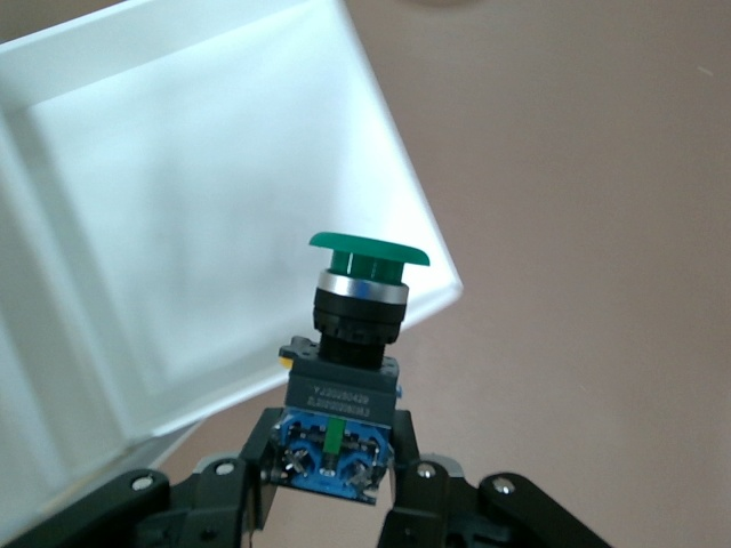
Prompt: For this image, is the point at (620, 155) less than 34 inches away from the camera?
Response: Yep.

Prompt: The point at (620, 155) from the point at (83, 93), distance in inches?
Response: Straight line: 18.2 inches.

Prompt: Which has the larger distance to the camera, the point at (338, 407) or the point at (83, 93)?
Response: The point at (83, 93) lies farther out.

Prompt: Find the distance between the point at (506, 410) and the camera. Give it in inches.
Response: About 16.1 inches.

